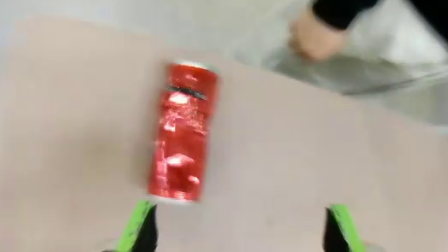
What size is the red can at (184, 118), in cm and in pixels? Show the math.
Actual size ≈ 13.0 cm
Edge pixels: (172, 200), (193, 62)
Apparent size = √((193 − 172)² + (200 − 62)²) = 140 px
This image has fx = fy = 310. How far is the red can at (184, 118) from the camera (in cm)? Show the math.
Distance = focal length × actual size / apparent size = 310 × 13.0 / 140 = 28.8 cm
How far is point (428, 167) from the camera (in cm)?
46.2
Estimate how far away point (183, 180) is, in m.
0.278
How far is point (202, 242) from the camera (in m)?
0.330
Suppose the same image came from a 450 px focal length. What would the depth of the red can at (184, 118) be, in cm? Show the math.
Distance = focal length × actual size / apparent size = 450 × 13.0 / 140 = 41.8 cm
